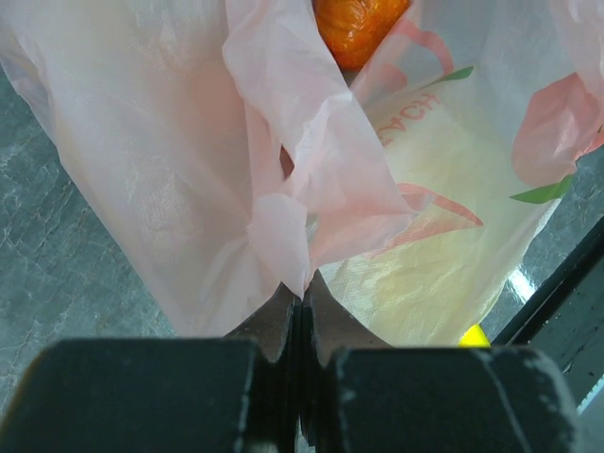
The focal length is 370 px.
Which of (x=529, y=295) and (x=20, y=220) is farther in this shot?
(x=529, y=295)

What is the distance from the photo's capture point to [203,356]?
33 mm

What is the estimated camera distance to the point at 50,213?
0.27 meters

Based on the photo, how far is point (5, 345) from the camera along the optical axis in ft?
0.89

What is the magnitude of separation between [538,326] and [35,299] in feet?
1.62

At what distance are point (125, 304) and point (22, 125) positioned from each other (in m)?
0.15

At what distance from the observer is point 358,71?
0.29 meters

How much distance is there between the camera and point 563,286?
430 millimetres

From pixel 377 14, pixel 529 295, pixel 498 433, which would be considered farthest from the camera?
pixel 529 295

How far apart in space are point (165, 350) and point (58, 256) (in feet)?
0.98

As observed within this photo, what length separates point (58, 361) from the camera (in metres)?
0.03

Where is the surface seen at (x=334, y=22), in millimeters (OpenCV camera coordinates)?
(20, -152, 271)

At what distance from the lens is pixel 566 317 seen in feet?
1.40

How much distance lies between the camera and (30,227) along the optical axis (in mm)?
271

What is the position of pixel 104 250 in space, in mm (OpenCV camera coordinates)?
(-158, 18, 286)

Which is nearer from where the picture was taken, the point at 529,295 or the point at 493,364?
the point at 493,364

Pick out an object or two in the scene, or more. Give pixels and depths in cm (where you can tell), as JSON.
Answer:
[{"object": "thin film", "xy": [284, 170]}, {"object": "orange fruit", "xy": [359, 25], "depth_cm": 27.0}]

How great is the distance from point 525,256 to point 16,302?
47.7 cm
